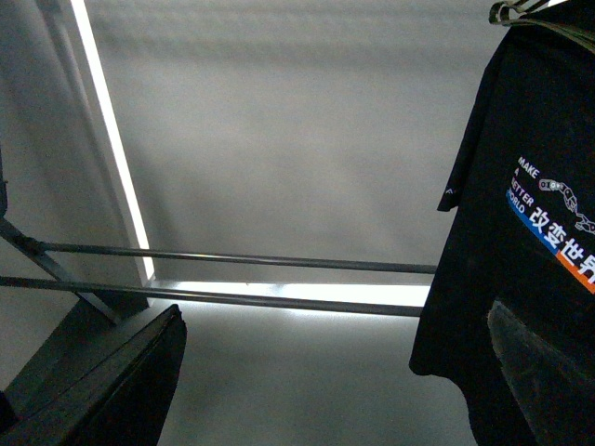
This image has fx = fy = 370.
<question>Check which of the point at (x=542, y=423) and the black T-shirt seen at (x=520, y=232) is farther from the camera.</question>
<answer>the black T-shirt seen at (x=520, y=232)</answer>
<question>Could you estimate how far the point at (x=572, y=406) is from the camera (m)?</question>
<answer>0.072 meters</answer>
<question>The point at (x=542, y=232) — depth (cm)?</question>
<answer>52.4 centimeters</answer>
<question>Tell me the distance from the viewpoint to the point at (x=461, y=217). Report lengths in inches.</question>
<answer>25.9 inches</answer>
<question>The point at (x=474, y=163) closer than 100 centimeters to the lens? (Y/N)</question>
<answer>Y</answer>
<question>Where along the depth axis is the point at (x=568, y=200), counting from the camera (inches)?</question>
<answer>19.2 inches</answer>
